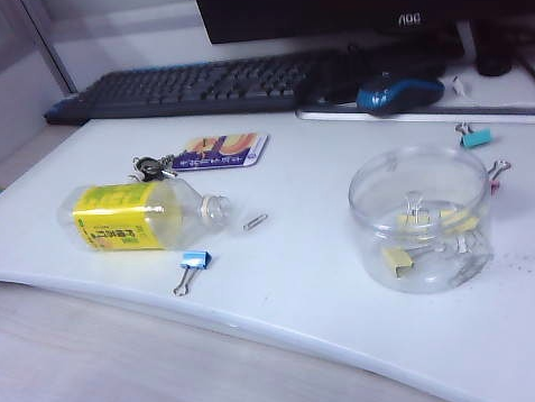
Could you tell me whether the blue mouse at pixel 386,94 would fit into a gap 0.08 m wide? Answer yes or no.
yes
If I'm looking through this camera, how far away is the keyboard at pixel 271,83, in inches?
It's 26 in away.
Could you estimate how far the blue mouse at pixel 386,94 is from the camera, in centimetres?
I'd estimate 54 cm.
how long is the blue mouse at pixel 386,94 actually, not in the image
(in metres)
close to 0.09 m
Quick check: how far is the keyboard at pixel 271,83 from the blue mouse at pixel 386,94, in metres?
Somewhere around 0.18 m.
